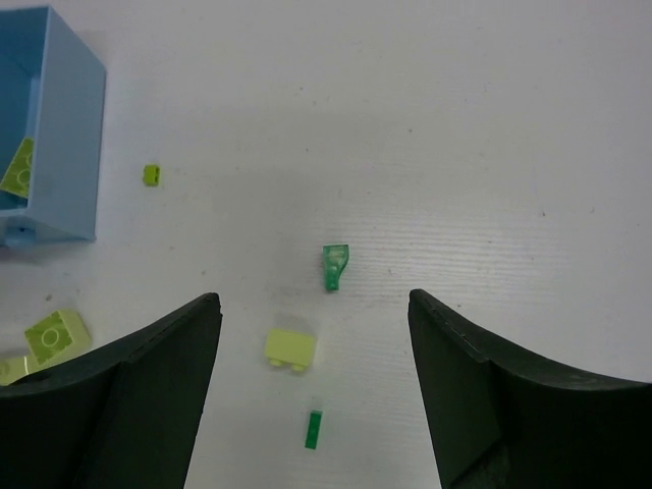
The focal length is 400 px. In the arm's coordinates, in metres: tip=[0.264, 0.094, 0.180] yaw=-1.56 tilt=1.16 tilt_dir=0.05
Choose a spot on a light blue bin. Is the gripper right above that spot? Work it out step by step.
Light blue bin: pixel (53, 76)
Where the gripper would land: (337, 332)
Error right in the image ≈ -0.204 m
Error up in the image ≈ 0.181 m
Image right, in the arm's axes = (cos(yaw), sin(yaw)) = (cos(-1.56), sin(-1.56)) = (0.011, -1.000)
Image up, in the arm's axes = (-sin(yaw), cos(yaw)) = (1.000, 0.011)
Move = error right * image right + error up * image up = -0.204 * (0.011, -1.000) + 0.181 * (1.000, 0.011) = (0.179, 0.206) m
Target = tip + move = (0.264, 0.094) + (0.179, 0.206) = (0.443, 0.300) m
Distance to move = sqrt(0.179^2 + 0.206^2) = 0.273 m
Lined up (within 0.02 m)? 0.273 >= 0.02, so no
